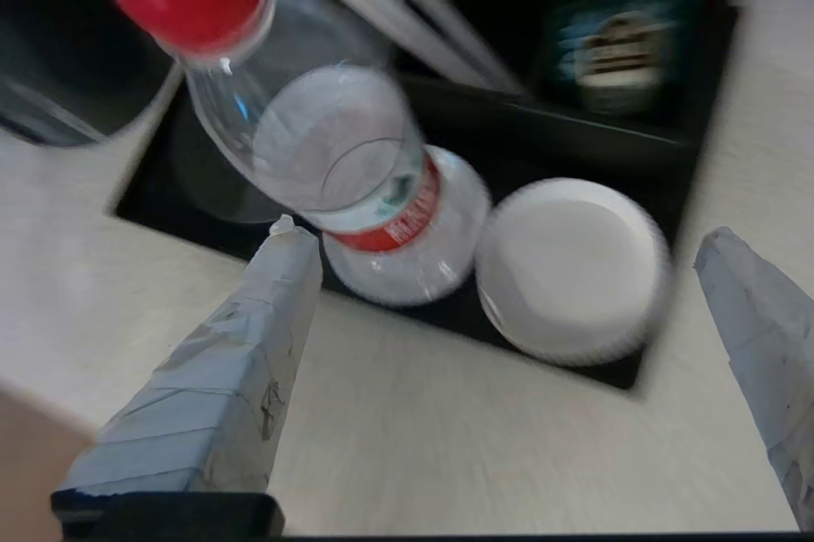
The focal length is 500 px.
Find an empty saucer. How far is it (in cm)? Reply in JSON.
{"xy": [571, 266], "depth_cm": 24.7}
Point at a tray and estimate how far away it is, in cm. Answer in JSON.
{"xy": [461, 321], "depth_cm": 26.2}
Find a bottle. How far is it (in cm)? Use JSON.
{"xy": [344, 154], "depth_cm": 16.7}
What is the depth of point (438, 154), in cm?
26.9
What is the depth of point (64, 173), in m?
0.330
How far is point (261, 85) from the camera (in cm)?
13.9
